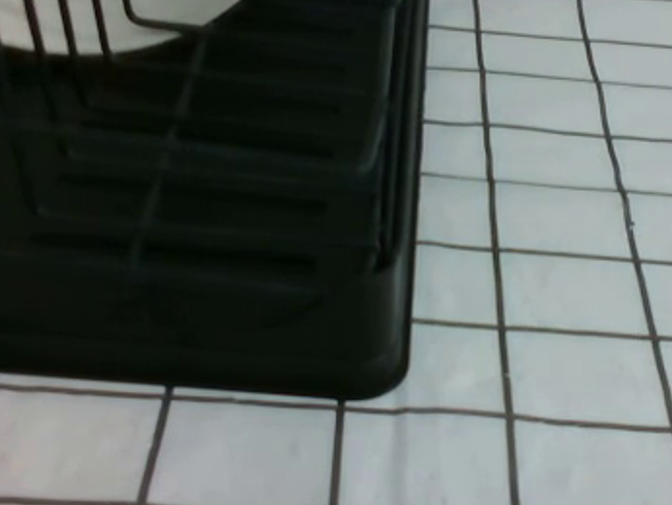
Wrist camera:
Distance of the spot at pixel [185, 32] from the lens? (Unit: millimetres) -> ~498 millimetres.
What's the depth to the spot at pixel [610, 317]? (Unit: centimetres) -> ~40.8 centimetres.
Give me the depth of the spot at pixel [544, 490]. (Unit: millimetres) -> ~348 millimetres.
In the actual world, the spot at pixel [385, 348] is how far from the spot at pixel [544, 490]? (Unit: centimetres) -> ~6.8 centimetres.
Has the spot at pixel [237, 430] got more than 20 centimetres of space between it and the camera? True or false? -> True.
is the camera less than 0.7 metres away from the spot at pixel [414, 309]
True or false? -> True.
